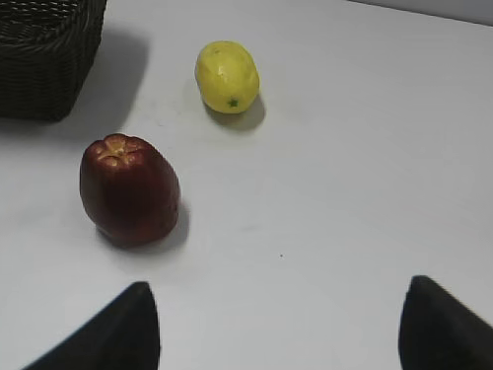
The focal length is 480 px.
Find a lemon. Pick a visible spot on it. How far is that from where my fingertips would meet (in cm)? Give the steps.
Where the fingertips would meet: pixel (283, 320), depth ≈ 12.1 cm
Lemon: pixel (228, 75), depth ≈ 45.8 cm
Forward = object depth - fingertip depth = 45.8 - 12.1 = 33.7 cm
Right of the fingertips ≈ -5.5 cm
Down from the fingertips ≈ -16.1 cm
Straight-line distance = sqrt(forward^2 + right^2 + down^2) = sqrt(33.7^2 + (-5.5)^2 + (-16.1)^2) = 37.8 cm
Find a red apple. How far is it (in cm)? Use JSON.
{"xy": [129, 190], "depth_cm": 34.3}
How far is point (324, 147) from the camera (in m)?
0.478
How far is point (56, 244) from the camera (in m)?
0.382
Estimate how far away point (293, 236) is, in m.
0.406
